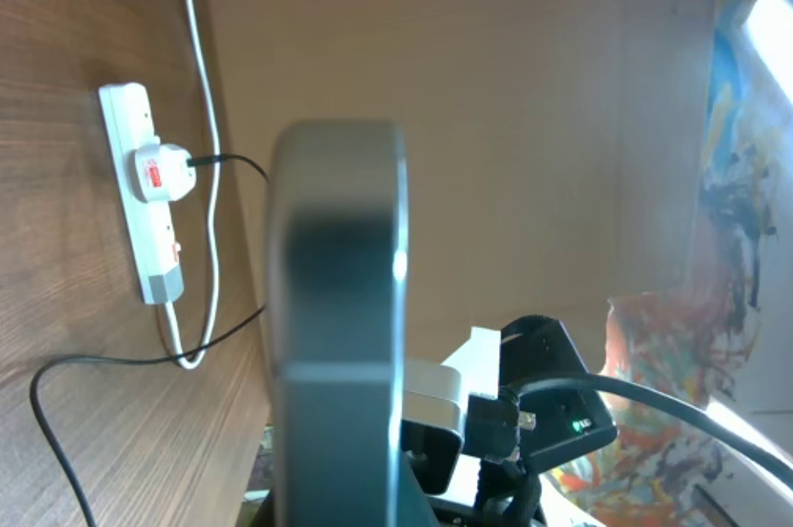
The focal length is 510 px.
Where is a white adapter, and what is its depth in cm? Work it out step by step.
Position in the image: (154, 173)
Endpoints: (135, 84), (181, 292)
Apparent size = √((181 - 135)² + (292 - 84)²) = 213 px
Real size ≈ 19.8 cm
Depth = focal length × real size / apparent size = 510 × 19.8 / 213 = 47.4 cm
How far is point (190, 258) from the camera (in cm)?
61.6
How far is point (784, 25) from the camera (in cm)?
193.8
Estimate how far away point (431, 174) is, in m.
0.838
